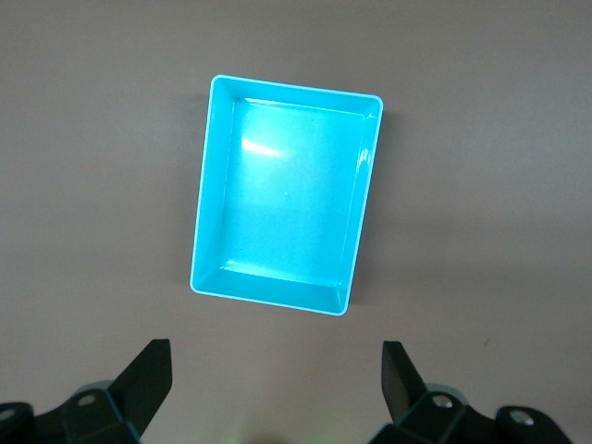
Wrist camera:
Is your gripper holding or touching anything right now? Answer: No, nothing; the fingers are open.
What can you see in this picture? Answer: An empty, bright blue rectangular tray sits on a plain greyish surface, with two black gripper fingers at the bottom of the view.
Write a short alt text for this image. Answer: Empty blue tray on a plain grey surface, seen from above by a gripper camera.
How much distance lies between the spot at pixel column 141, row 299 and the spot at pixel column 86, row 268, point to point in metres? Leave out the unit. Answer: 0.116
